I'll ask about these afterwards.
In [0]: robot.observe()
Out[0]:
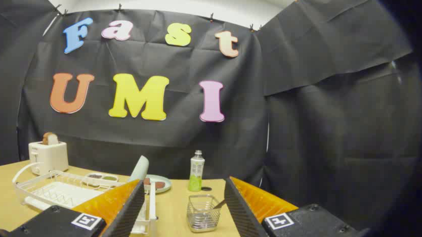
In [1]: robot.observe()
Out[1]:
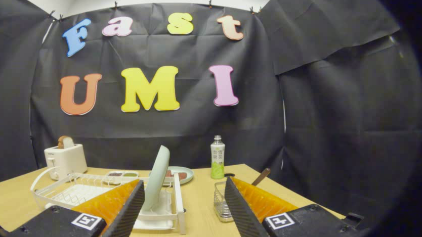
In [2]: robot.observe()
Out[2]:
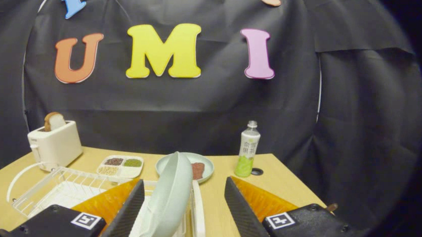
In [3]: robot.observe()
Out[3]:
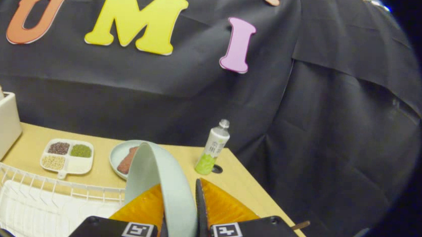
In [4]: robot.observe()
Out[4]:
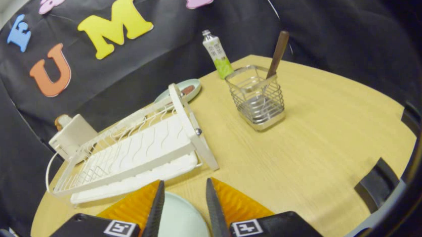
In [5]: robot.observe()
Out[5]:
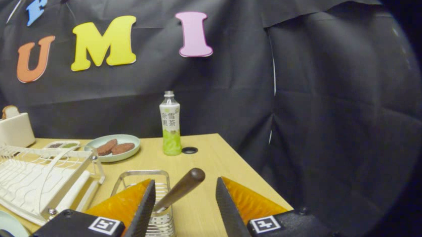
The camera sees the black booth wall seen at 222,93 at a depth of 79.8 centimeters.
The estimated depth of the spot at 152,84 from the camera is 69.2 centimeters.
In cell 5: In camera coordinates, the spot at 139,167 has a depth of 38.5 centimeters.
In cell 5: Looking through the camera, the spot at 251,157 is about 91.7 centimeters away.
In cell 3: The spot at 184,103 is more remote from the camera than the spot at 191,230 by 62.1 centimeters.
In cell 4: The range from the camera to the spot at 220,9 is 68.6 centimeters.
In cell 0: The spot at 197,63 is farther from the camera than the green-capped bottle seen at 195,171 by 40.4 centimeters.
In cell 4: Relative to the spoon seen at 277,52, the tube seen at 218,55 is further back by 31.8 centimeters.
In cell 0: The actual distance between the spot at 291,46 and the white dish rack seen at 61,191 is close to 153.2 centimeters.
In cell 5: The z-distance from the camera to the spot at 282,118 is 82.7 centimeters.
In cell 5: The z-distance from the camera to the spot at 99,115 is 63.5 centimeters.
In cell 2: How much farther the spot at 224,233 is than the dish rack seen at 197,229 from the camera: 8.9 centimeters.
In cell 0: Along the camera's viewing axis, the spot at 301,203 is 71.8 centimeters out.
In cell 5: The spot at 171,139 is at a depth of 47.0 centimeters.
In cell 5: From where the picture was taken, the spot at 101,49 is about 57.8 centimeters away.
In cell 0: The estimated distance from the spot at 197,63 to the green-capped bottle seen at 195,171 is 81.7 centimeters.
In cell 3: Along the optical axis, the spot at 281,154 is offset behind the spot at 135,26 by 46.4 centimeters.
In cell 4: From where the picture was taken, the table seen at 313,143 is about 21.7 centimeters away.
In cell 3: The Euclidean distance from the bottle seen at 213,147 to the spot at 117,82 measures 44.4 centimeters.
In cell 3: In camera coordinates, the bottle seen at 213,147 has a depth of 49.3 centimeters.
